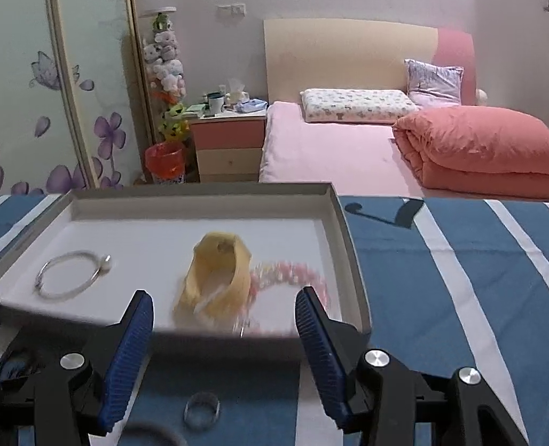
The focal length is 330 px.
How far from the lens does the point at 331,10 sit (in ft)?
5.751

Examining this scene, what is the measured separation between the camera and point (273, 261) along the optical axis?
0.291 metres

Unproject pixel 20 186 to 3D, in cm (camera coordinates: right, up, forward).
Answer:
(-99.0, 13.9, 100.8)

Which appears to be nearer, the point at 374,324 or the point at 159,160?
the point at 374,324

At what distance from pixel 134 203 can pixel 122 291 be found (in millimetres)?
138

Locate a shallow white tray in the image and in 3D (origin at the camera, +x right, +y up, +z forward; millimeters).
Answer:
(348, 250), at (61, -22, 267)

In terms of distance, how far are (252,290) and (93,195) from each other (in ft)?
0.808

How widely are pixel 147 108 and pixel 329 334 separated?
2359 mm

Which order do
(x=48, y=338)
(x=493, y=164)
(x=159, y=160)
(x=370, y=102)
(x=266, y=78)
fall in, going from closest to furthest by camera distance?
1. (x=48, y=338)
2. (x=493, y=164)
3. (x=370, y=102)
4. (x=159, y=160)
5. (x=266, y=78)

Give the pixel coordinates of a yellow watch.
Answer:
(221, 276)

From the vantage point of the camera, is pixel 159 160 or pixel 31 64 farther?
pixel 159 160

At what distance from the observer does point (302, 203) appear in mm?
359

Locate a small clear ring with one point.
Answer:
(202, 409)

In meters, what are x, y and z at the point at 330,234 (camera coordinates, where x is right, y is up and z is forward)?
(0.055, -0.011, 0.324)

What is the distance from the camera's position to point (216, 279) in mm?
261

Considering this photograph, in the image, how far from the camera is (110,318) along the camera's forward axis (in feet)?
0.758

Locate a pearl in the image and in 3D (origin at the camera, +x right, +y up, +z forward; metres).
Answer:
(71, 274), at (-0.193, -0.052, 0.272)

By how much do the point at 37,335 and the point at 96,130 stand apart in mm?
1617

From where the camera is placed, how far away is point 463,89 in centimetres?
182.3

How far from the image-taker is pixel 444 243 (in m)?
0.311

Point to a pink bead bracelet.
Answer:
(288, 276)

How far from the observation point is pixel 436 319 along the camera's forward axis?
22.8 centimetres
